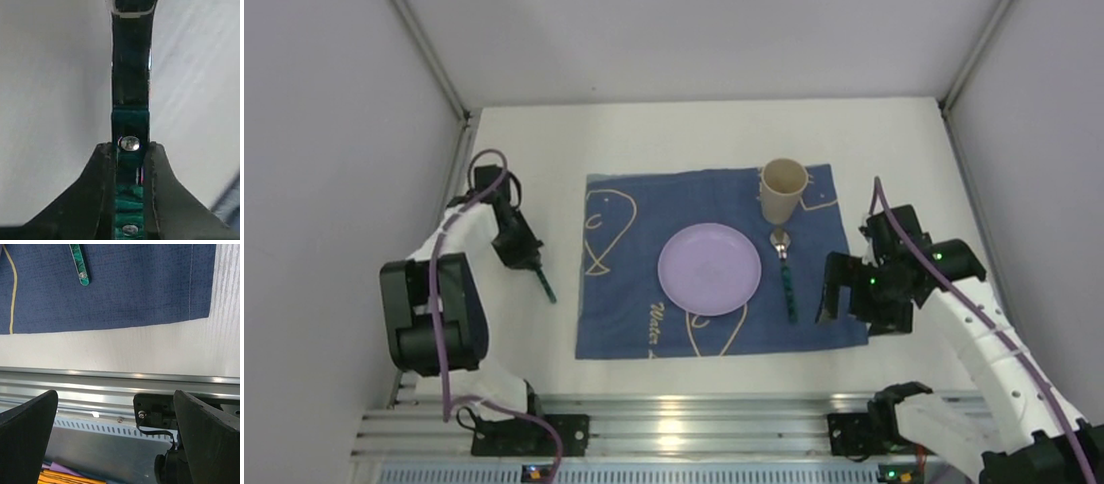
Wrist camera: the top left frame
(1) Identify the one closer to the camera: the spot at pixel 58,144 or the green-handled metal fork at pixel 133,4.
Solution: green-handled metal fork at pixel 133,4
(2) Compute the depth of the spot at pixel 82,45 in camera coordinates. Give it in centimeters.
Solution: 15.9
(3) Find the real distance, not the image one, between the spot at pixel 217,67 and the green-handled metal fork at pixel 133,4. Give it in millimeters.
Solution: 72
